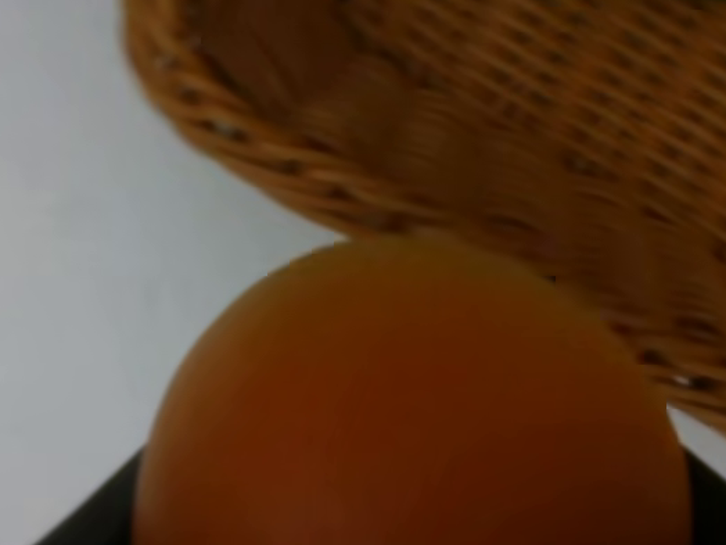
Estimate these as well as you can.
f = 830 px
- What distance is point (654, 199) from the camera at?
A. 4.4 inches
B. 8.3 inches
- B. 8.3 inches
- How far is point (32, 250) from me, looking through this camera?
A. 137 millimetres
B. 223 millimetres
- B. 223 millimetres
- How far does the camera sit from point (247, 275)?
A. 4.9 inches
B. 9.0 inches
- B. 9.0 inches
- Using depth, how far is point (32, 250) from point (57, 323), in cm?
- 2.1 centimetres
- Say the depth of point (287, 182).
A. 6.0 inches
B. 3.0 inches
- A. 6.0 inches
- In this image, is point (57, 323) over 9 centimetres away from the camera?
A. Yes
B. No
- A. Yes
